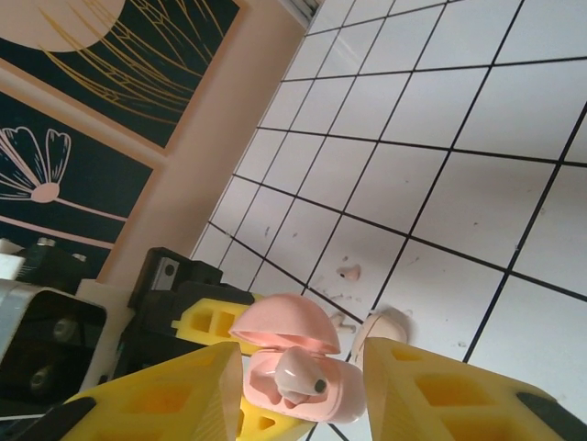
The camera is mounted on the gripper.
Question: Determine whether the tile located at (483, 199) must be displaced right or left in the image frame to align with the gripper.
[1] right
[2] left
Answer: [2]

Question: Quick one: down or up in the image to get the gripper lined up with the earbud?
[1] down
[2] up
Answer: [1]

Question: Seen from the wrist camera, is moving the earbud toward the tile a move to the right or to the left?
[1] right
[2] left
Answer: [1]

Question: to bring the earbud to the tile, closer to camera or farther from camera?
[1] farther
[2] closer
Answer: [1]

Question: Compared to the earbud, is the tile down or up on screen?
[1] up
[2] down
Answer: [1]

